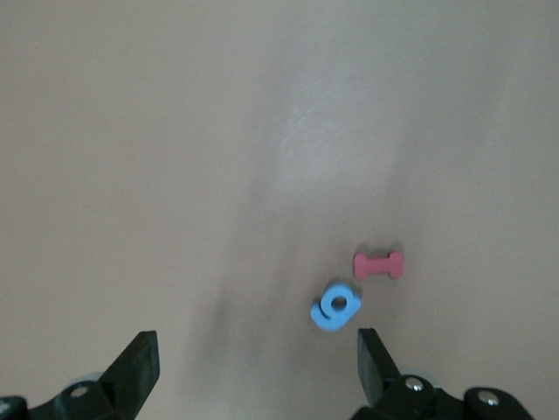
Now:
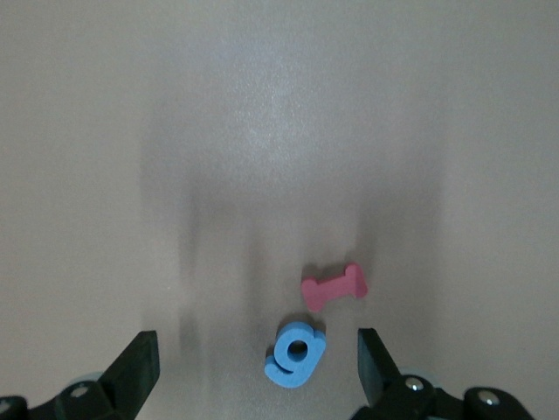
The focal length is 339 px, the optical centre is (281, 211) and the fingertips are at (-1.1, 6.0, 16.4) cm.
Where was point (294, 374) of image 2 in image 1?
[332, 321]
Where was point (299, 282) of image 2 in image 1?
[352, 255]
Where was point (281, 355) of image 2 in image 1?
[325, 304]
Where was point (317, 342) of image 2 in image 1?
[354, 301]
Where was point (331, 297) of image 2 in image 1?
[374, 271]
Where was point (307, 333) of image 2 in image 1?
[349, 293]
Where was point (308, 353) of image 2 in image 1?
[346, 308]
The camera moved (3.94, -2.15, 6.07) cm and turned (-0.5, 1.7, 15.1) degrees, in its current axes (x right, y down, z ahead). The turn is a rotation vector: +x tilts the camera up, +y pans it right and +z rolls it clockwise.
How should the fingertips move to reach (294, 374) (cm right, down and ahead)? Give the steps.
Match in image 1: (332, 321)
Lens distortion: small
Corrected for the turn = (332, 321) rotated by (0.5, -1.7, -15.1) degrees = (348, 302)
Shift in y = 302 - 374 = -72 px
Pixels from centre = 302 - 211 = 91 px
Depth = (focal length * move down - pixels from centre * move ahead) / shift = (339 * (-2.15) - 91 * 6.07) / (-72) = (-728.85 - 552.37) / (-72) = -1281.22 / (-72) = 17.8 cm
Right of the camera = (x - centre x) * depth / focal length = (294 - 281) * 17.8 / 339 = 0.7 cm
Down from the camera = (y - centre y) * depth / focal length = (374 - 211) * 17.8 / 339 = 8.6 cm
Offset = (right, down, depth) - fingertips = (0.7, 8.6, 17.8) - (-1.1, 6.0, 16.4) = (1.8, 2.6, 1.4) cm
Would closing now pinch that exact spot? no
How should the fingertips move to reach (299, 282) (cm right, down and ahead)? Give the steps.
Match in image 1: (352, 255)
Lens distortion: small
Corrected for the turn = (352, 255) rotated by (0.5, -1.7, -15.1) degrees = (350, 233)
Shift in x = 350 - 299 = 51 px
Pixels from centre = 350 - 281 = 69 px
Depth = (focal length * move right - pixels from centre * move ahead) / shift = (339 * 3.94 - 69 * 6.07) / 51 = (1335.66 - 418.83) / 51 = 916.83 / 51 = 18.0 cm
Right of the camera = (x - centre x) * depth / focal length = (299 - 281) * 18.0 / 339 = 1.0 cm
Down from the camera = (y - centre y) * depth / focal length = (282 - 211) * 18.0 / 339 = 3.8 cm
Offset = (right, down, depth) - fingertips = (1.0, 3.8, 18.0) - (-1.1, 6.0, 16.4) = (2.1, -2.2, 1.6) cm
Would closing now pinch that exact spot? no
